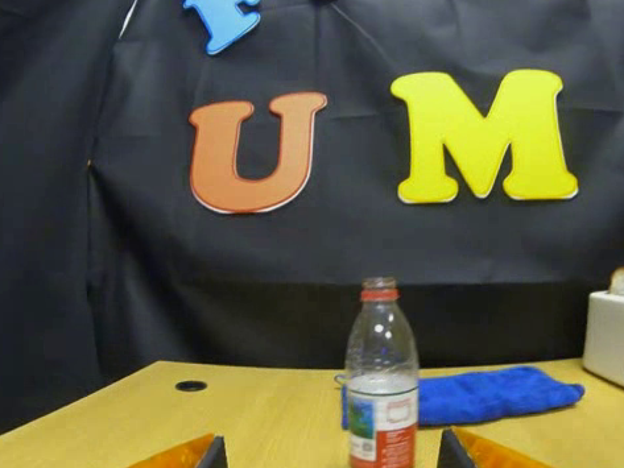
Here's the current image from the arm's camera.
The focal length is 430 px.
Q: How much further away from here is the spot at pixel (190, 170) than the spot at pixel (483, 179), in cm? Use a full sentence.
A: Taking the spot at pixel (483, 179) as the reference, the spot at pixel (190, 170) is farther away by 14.6 cm.
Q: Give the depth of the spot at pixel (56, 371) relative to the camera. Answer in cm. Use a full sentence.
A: The camera sees the spot at pixel (56, 371) at a depth of 72.7 cm.
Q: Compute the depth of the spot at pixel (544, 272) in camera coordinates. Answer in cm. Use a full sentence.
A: The spot at pixel (544, 272) lies at roughly 67.7 cm from the camera.
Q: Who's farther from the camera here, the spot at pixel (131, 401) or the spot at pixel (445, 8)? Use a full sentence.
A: From the camera's viewpoint, the farther of the spot at pixel (131, 401) and the spot at pixel (445, 8) is the spot at pixel (445, 8).
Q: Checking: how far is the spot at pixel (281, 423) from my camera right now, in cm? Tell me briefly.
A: The depth of the spot at pixel (281, 423) is 47.6 cm.
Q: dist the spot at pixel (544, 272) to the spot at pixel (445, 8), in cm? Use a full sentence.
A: In the real scene, the spot at pixel (544, 272) and the spot at pixel (445, 8) are separated by 67.0 cm, point to point.
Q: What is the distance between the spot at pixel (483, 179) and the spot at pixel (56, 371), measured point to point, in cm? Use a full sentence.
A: A straight line from the spot at pixel (483, 179) to the spot at pixel (56, 371) would be 95.7 cm long.
